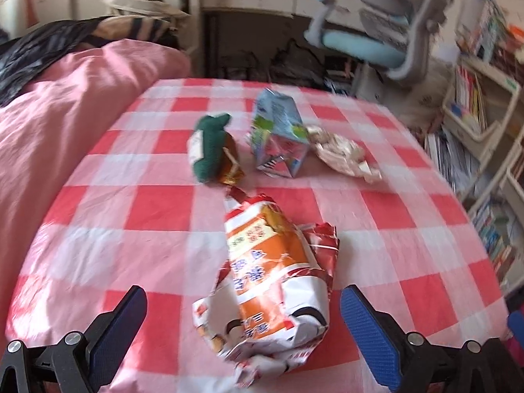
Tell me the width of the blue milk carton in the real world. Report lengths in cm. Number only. 5.9
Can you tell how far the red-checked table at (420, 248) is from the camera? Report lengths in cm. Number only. 18.7
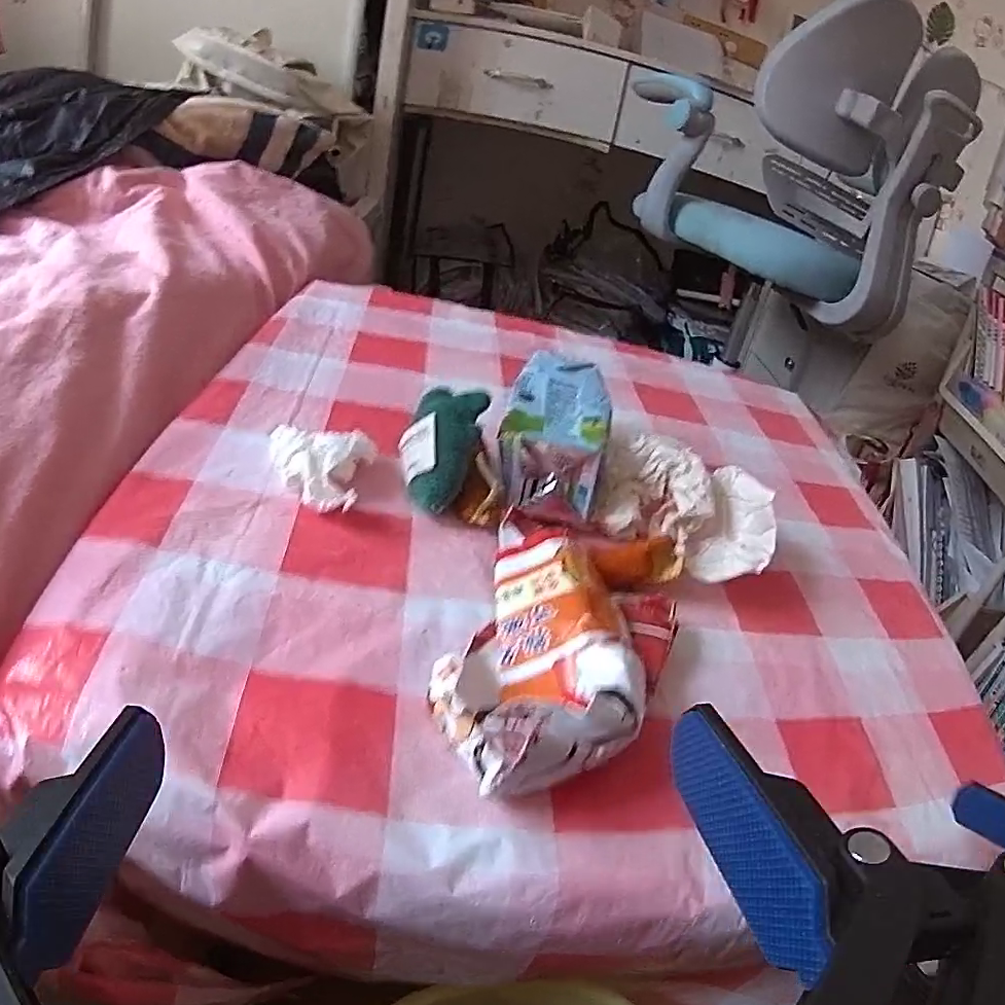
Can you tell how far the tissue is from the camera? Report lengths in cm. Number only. 31.4
